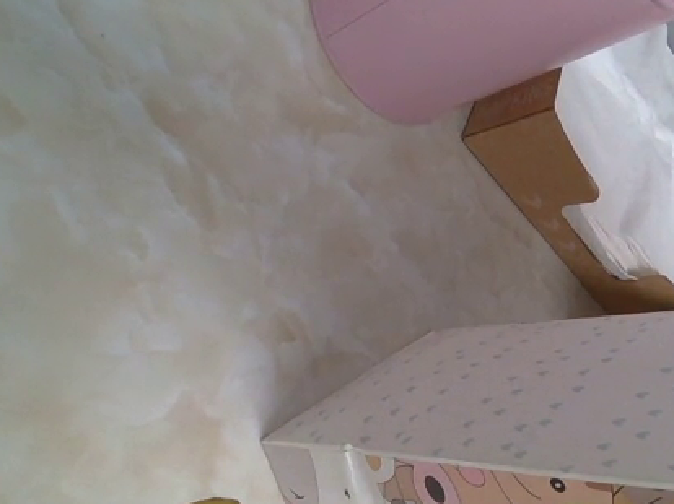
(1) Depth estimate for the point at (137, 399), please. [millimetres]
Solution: 221
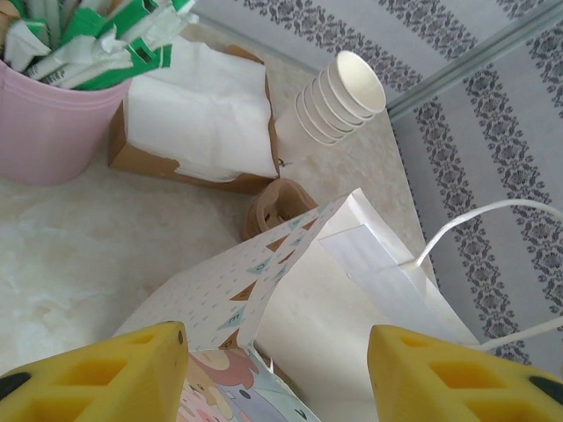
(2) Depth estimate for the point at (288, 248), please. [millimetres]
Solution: 190
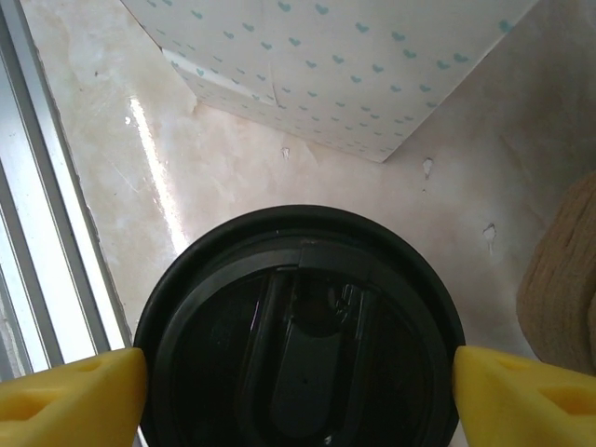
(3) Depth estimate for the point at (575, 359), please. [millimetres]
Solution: 131
